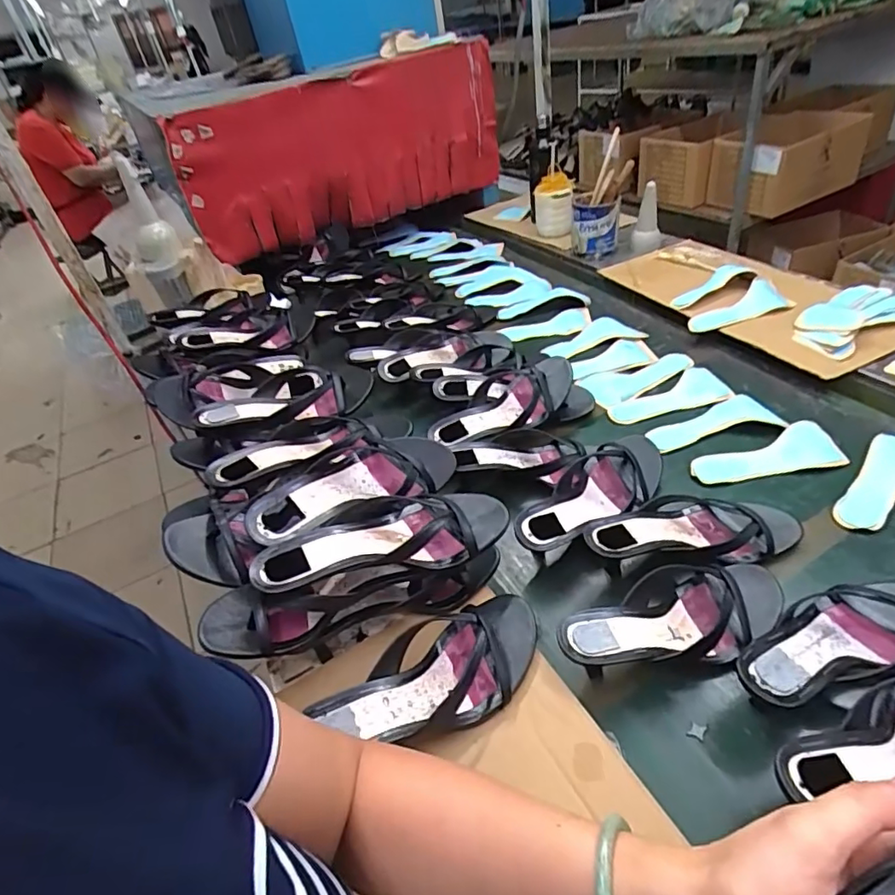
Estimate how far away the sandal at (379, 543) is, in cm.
53.5
